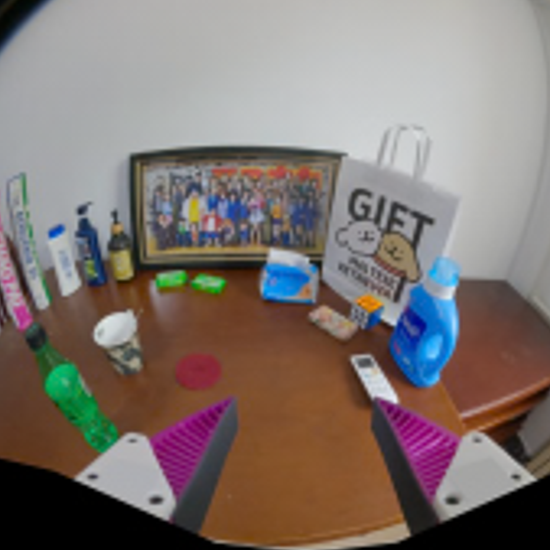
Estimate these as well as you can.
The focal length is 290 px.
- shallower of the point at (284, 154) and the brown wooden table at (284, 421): The brown wooden table at (284, 421)
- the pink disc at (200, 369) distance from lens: 51.5 cm
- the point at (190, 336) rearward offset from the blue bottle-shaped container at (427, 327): 14.0 cm
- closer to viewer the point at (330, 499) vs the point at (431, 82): The point at (330, 499)
